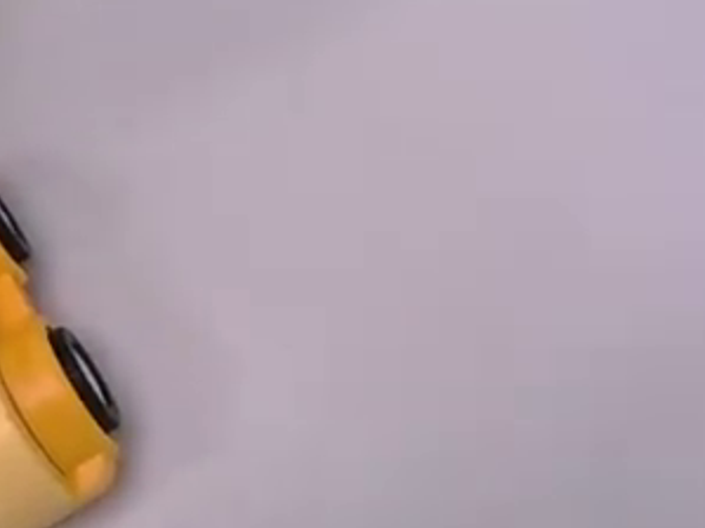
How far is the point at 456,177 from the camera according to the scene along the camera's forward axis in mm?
239

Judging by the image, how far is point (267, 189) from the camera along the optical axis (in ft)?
0.781

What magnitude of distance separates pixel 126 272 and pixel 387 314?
6.6 centimetres

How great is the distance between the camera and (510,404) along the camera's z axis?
0.221m

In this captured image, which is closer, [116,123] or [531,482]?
[531,482]

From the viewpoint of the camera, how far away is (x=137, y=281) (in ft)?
0.753

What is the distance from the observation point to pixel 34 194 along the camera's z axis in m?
0.237

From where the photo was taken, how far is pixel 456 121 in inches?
9.63

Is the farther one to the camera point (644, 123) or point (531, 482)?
point (644, 123)

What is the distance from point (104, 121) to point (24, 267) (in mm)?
45

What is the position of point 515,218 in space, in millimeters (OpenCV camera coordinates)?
(41, -12, 236)

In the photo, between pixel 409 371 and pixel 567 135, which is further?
pixel 567 135

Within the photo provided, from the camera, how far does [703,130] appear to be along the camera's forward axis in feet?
0.801

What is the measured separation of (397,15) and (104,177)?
0.092m

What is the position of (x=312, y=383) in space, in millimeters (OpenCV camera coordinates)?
(-10, 28, 222)

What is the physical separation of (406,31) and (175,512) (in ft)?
0.456

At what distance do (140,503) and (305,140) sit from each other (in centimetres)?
9.9

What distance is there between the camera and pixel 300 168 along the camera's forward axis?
240 millimetres

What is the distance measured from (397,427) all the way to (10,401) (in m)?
0.087

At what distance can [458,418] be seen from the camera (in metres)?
0.220

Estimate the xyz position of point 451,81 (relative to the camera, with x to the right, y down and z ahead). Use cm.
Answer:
(2.6, -4.9, 24.8)
